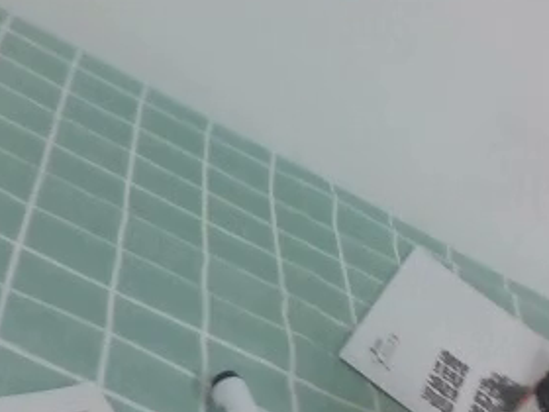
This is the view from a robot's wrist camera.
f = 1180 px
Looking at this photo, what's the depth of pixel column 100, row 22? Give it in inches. Estimated at 29.4 inches.
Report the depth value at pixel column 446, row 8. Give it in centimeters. 74.9 centimeters, roughly.
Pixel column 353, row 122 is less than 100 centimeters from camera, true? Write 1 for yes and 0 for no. 1
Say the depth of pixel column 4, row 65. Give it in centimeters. It's roughly 67.9 centimeters from the lens.
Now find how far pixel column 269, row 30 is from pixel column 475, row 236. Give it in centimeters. It comes to 20.0 centimeters.
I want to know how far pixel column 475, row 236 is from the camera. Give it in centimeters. Looks like 81.8 centimeters.
